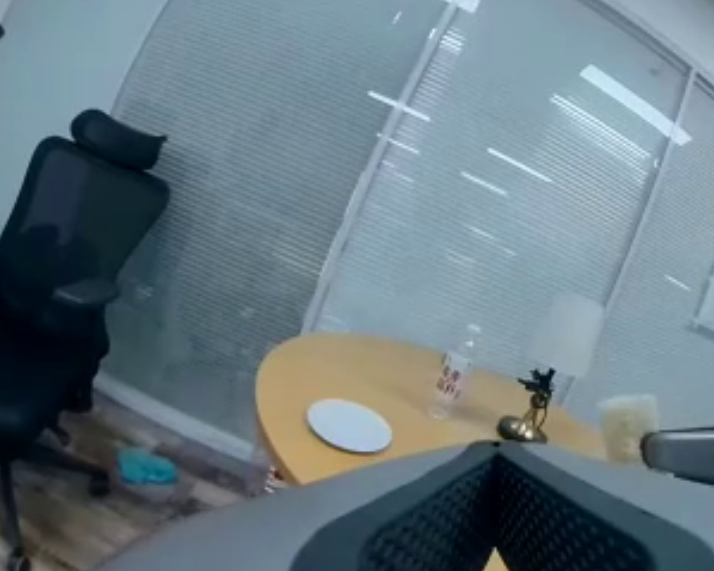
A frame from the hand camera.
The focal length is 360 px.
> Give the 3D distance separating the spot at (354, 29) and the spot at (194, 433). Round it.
roughly 173 cm
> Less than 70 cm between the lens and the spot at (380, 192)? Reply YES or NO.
NO
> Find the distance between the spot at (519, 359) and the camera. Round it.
roughly 132 cm
